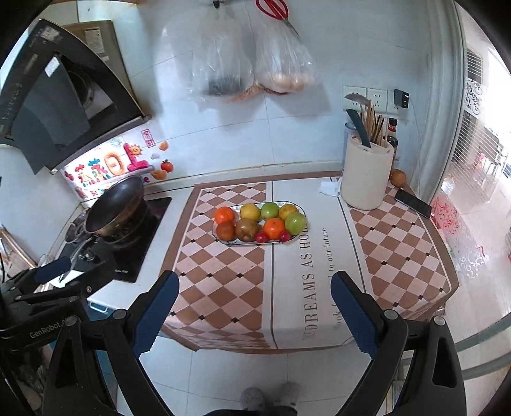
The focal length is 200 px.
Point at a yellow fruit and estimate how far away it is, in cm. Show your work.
Location: (249, 211)
Opposite edges: (239, 209), (260, 213)
Size in pixels = √((260 - 239)² + (213 - 209)²) = 21 px
Actual size ≈ 6.0 cm
Depth = focal length × actual size / size in pixels = 200 × 6.0 / 21 = 57.1 cm
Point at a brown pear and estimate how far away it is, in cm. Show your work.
Location: (247, 229)
Opposite edges: (243, 241), (250, 219)
Size in pixels = √((250 - 243)² + (241 - 219)²) = 23 px
Actual size ≈ 6.0 cm
Depth = focal length × actual size / size in pixels = 200 × 6.0 / 23 = 52.2 cm
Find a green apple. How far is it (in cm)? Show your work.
Location: (295, 223)
Opposite edges: (287, 231), (303, 214)
Size in pixels = √((303 - 287)² + (231 - 214)²) = 23 px
Actual size ≈ 5.9 cm
Depth = focal length × actual size / size in pixels = 200 × 5.9 / 23 = 51.3 cm
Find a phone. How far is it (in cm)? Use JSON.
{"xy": [412, 202], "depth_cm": 52.7}
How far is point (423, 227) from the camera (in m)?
0.460
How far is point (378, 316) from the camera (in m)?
0.068
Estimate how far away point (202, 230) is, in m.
0.623
